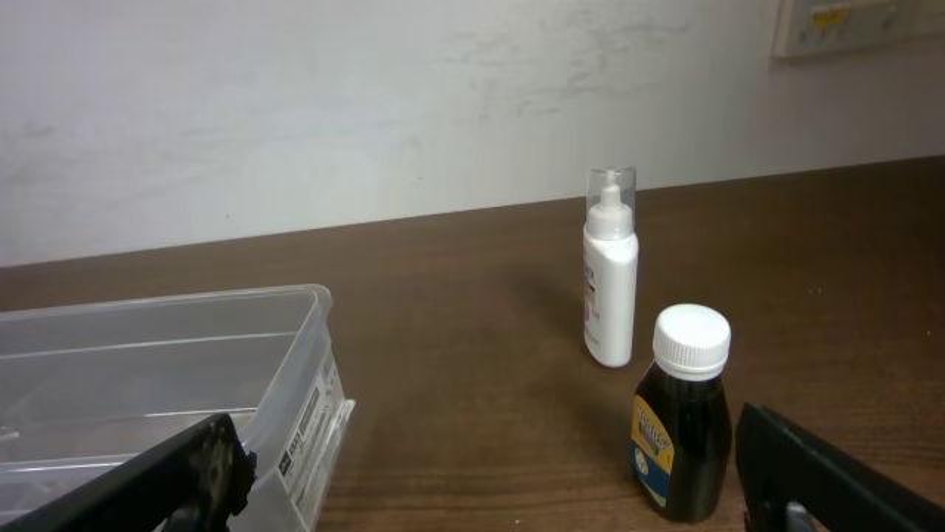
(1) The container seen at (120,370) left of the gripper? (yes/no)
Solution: Yes.
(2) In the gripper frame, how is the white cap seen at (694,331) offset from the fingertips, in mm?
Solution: right by 95, down by 39, forward by 101
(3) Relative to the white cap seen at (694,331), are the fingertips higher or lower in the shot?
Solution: Lower.
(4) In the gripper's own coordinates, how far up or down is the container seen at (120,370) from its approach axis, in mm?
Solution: down by 140
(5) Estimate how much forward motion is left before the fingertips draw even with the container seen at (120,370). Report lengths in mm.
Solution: 206
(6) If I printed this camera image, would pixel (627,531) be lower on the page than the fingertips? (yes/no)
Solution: Yes.
